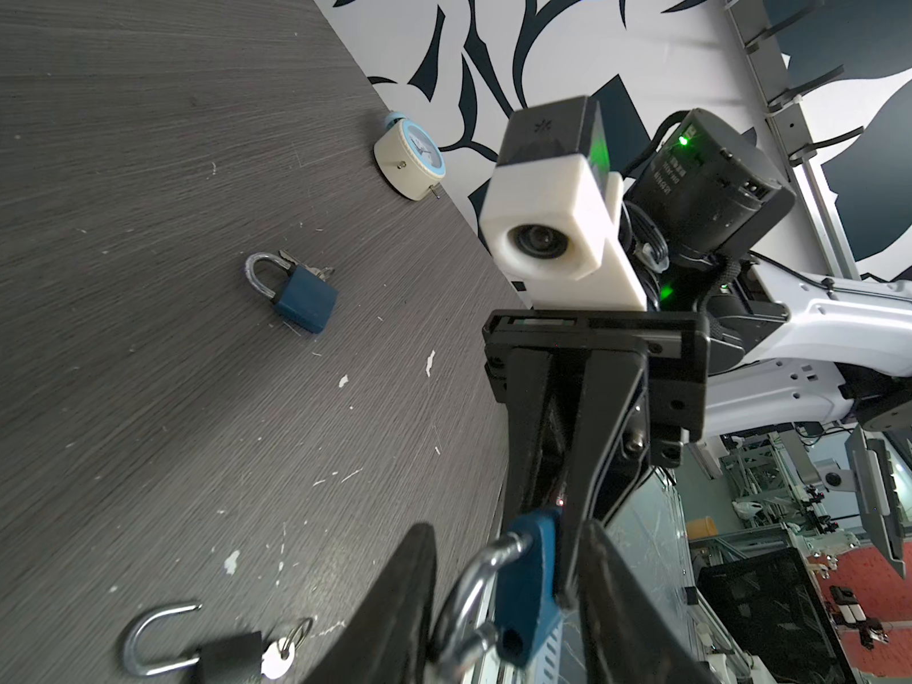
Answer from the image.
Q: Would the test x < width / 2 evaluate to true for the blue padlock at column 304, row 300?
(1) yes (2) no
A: 1
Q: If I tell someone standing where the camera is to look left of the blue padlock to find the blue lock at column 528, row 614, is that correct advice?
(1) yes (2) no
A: 2
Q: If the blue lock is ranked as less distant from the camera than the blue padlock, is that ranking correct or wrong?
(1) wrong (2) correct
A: 2
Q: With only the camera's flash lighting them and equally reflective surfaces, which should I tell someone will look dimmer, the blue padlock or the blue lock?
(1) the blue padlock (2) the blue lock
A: 1
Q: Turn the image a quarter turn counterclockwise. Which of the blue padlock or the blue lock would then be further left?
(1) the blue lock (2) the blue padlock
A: 2
